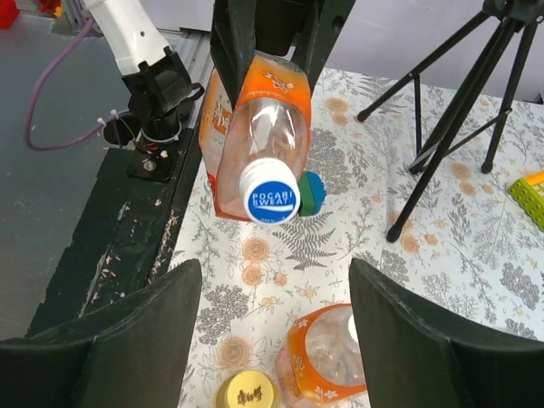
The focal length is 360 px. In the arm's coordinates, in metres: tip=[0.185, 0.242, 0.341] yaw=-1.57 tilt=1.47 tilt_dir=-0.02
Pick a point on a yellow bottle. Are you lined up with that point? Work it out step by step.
Yellow bottle: at (247, 399)
Where the gripper would land, going straight down: (242, 391)
Error right in the picture ≈ -0.004 m
Error up in the picture ≈ -0.036 m
Picture right, in the arm's axes = (cos(yaw), sin(yaw)) = (cos(-1.57), sin(-1.57)) = (0.001, -1.000)
Picture up, in the arm's axes = (-sin(yaw), cos(yaw)) = (1.000, 0.001)
Move = error right · picture right + error up · picture up = -0.004 · (0.001, -1.000) + (-0.036) · (1.000, 0.001) = (-0.036, 0.004) m
New position = tip + move = (0.185, 0.242) + (-0.036, 0.004) = (0.149, 0.246) m
Distance to move = √((-0.036)² + 0.004²) = 0.036 m
Lined up (within 0.02 m)? 0.036 ≥ 0.02, so no
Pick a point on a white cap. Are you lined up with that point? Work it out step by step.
White cap: at (269, 188)
Where the gripper would land, going straight down: (242, 391)
Error right in the picture ≈ -0.003 m
Error up in the picture ≈ 0.045 m
Picture right, in the arm's axes = (cos(yaw), sin(yaw)) = (cos(-1.57), sin(-1.57)) = (0.001, -1.000)
Picture up, in the arm's axes = (-sin(yaw), cos(yaw)) = (1.000, 0.001)
Move = error right · picture right + error up · picture up = -0.003 · (0.001, -1.000) + 0.045 · (1.000, 0.001) = (0.045, 0.003) m
New position = tip + move = (0.185, 0.242) + (0.045, 0.003) = (0.230, 0.245) m
Distance to move = √(0.045² + 0.003²) = 0.045 m
Lined up (within 0.02 m)? 0.045 ≥ 0.02, so no
